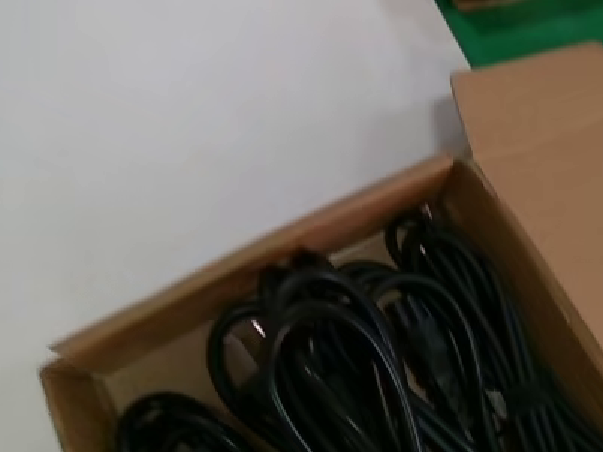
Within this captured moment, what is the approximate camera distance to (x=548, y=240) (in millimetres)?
244

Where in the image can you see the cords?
(392, 413)

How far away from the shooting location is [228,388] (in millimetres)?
253

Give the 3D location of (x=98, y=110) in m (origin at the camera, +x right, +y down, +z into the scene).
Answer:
(-0.101, -0.058, 0.308)

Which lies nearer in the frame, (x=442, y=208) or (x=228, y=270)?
(x=228, y=270)

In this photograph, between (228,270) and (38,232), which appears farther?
(38,232)

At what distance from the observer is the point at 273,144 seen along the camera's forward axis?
30.5cm

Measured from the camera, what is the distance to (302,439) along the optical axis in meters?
0.229

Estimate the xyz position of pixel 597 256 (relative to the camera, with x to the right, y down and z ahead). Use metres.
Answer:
(0.133, 0.014, 0.250)

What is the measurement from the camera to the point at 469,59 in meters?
0.334

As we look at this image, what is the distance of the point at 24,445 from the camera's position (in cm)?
25.7

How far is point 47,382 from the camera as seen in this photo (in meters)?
0.219

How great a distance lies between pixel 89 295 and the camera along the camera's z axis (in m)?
0.278

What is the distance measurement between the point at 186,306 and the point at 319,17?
18.3 centimetres

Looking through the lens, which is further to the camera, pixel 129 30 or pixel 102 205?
pixel 129 30

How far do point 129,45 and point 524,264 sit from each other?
22.8 centimetres

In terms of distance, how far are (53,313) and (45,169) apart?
71 millimetres

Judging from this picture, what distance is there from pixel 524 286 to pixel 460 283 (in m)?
0.028
